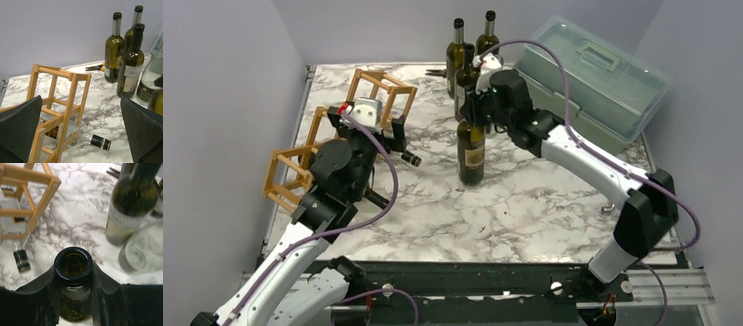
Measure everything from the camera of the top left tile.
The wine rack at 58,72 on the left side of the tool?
Yes
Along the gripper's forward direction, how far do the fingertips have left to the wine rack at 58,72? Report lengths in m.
0.156 m
